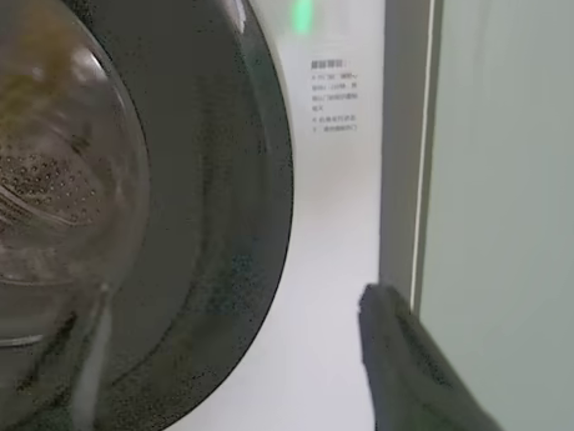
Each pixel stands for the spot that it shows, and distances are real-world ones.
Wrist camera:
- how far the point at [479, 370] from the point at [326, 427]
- 13.6 cm
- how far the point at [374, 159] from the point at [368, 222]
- 4.9 cm
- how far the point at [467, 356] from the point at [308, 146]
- 22.9 cm
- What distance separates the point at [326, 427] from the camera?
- 53.1 cm
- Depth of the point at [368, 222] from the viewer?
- 45.5 cm
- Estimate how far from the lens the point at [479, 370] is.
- 52.6 cm
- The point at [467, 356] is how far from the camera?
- 52.0 cm
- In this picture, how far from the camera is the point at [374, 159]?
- 43.5 cm
